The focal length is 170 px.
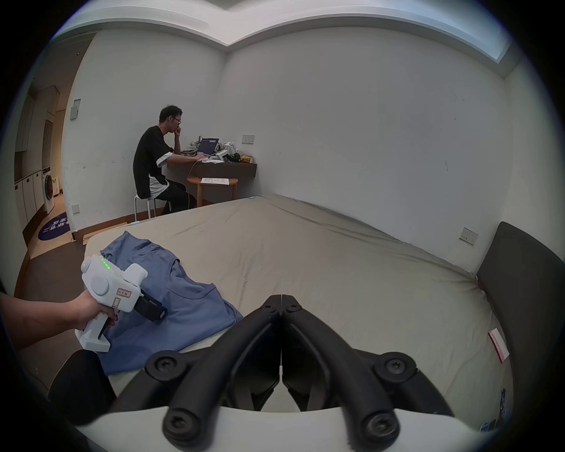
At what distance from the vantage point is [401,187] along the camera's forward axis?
98.1 centimetres

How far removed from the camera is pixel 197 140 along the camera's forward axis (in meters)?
1.659

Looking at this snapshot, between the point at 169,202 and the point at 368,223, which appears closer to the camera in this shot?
the point at 368,223

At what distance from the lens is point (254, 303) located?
42.2 centimetres

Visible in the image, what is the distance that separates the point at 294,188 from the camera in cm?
147.0

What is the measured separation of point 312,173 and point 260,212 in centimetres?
60.0

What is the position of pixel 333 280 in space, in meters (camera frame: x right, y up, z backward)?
(0.185, -0.198, -0.568)

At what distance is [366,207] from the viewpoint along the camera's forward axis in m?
1.166

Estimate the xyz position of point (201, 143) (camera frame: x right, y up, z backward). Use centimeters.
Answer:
(-88.4, 90.7, -153.7)

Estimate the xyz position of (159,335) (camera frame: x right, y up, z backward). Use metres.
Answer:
(-0.282, -0.249, -0.258)

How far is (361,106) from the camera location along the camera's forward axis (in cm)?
95.8

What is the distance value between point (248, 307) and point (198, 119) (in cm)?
222.6

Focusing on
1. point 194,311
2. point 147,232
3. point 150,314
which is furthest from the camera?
point 147,232

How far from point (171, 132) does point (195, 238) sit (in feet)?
3.963

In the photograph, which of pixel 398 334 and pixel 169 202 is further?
pixel 169 202

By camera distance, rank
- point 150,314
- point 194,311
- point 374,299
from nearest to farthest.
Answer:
point 150,314
point 194,311
point 374,299

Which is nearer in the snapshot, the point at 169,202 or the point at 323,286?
the point at 323,286

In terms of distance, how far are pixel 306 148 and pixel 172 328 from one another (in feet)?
4.709

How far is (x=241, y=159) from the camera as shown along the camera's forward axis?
60.63 inches

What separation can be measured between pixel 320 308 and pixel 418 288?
52.4cm

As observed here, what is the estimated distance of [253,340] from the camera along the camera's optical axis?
0.064 metres

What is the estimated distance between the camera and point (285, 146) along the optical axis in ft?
4.609

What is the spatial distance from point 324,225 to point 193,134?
191.2cm
